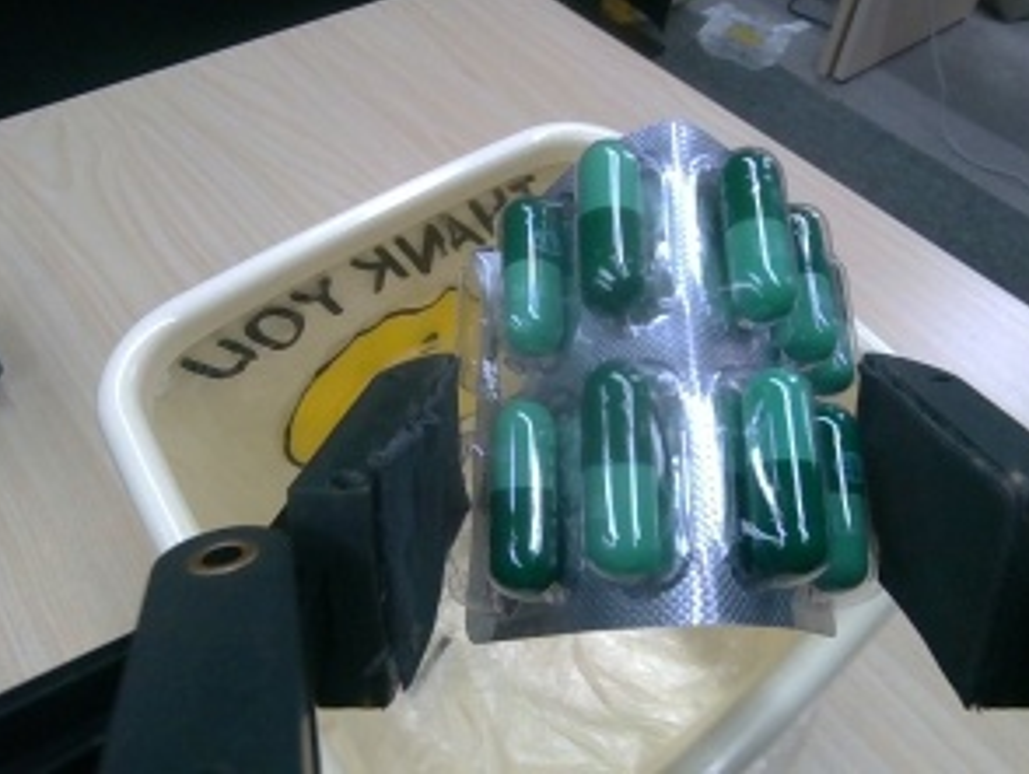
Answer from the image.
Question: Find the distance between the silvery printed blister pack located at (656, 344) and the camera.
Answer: 89 mm

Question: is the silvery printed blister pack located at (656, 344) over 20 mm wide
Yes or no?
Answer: yes

